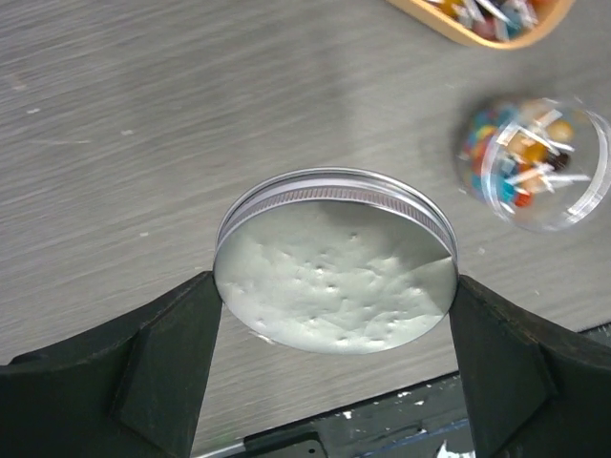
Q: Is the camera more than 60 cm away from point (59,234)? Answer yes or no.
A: No.
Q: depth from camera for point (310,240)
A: 12.6 cm.
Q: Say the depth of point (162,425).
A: 10.2 cm.
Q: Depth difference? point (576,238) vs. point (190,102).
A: 5.2 cm.
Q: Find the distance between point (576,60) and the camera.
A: 27.4 cm.
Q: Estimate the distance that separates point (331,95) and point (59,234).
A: 21.6 cm.
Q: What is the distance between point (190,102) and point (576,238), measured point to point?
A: 32.0 cm.
